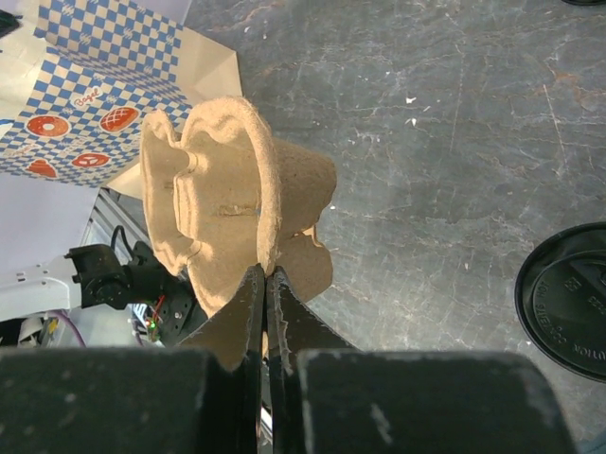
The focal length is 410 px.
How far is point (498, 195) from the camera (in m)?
0.368
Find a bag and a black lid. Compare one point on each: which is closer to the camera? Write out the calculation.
Bag: at (98, 63), depth ≈ 47.0 cm
Black lid: at (595, 284), depth ≈ 22.3 cm
Compare the depths: 22.3 < 47.0
Closer: black lid
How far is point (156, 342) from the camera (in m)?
0.678
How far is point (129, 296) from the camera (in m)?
0.619
